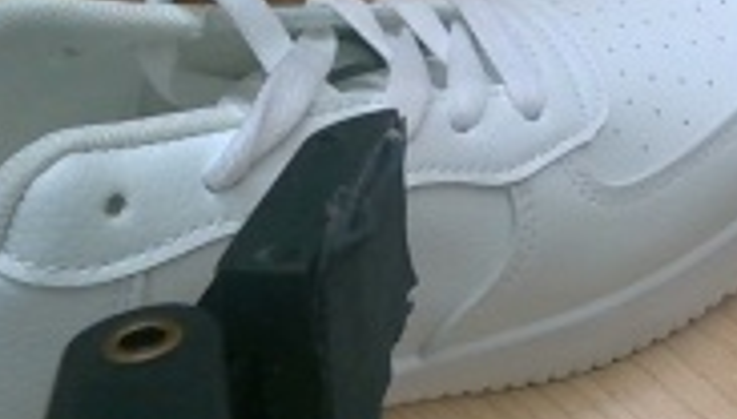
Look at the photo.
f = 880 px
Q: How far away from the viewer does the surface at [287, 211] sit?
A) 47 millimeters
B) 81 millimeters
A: B
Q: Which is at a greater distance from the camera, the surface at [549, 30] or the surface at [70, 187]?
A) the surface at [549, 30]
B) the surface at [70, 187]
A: A
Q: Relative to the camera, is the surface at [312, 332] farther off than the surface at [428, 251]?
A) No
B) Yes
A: A
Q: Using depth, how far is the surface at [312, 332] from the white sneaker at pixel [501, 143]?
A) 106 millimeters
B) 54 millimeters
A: A
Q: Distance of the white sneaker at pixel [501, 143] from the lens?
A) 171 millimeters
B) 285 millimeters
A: A
